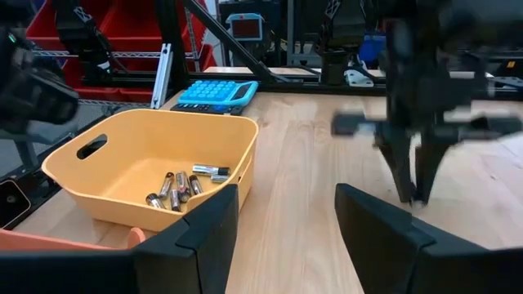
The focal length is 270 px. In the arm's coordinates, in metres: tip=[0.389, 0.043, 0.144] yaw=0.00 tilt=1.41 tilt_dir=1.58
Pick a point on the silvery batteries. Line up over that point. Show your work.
Silvery batteries: at (181, 184)
Spot straight below the gripper: below the picture
Gap right in the picture ≈ -0.115 m
Gap up in the picture ≈ 0.172 m
Picture right, in the arm's axes = (cos(yaw), sin(yaw)) = (cos(0.00), sin(0.00)) = (1.000, 0.000)
Picture up, in the arm's axes = (-sin(yaw), cos(yaw)) = (0.000, 1.000)
Move = gap right * picture right + gap up * picture up = -0.115 * (1.000, 0.000) + 0.172 * (0.000, 1.000) = (-0.115, 0.172) m
Target = tip + move = (0.389, 0.043) + (-0.115, 0.172) = (0.274, 0.215) m
Length of the move = sqrt((-0.115)^2 + 0.172^2) = 0.207 m
Lined up already (within 0.02 m)? 0.207 >= 0.02, so no
